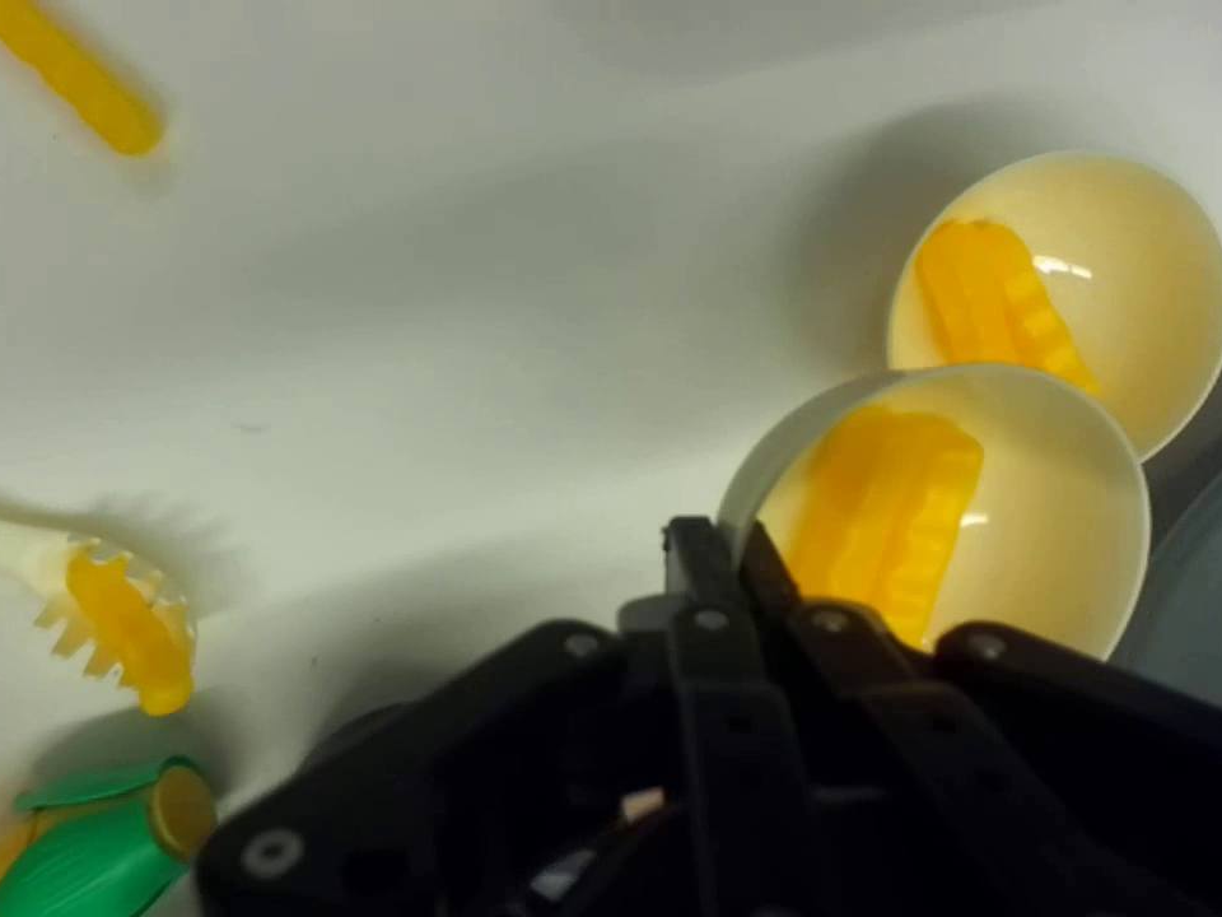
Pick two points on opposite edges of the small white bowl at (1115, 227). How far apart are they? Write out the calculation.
Real span ≈ 7.3 cm
Edge pixels: (1005, 166), (1215, 377)
Apparent span = √((1215 - 1005)² + (377 - 166)²) = 298 px
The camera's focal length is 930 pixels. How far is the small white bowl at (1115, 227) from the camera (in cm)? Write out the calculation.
Distance = focal length × real span / apparent span = 930 × 7.3 / 298 = 22.8 cm
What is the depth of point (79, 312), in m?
0.26
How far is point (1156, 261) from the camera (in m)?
0.23
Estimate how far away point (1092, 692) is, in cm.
11.0
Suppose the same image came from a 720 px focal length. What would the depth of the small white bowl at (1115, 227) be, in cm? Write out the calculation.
Distance = focal length × real span / apparent span = 720 × 7.3 / 298 = 17.6 cm
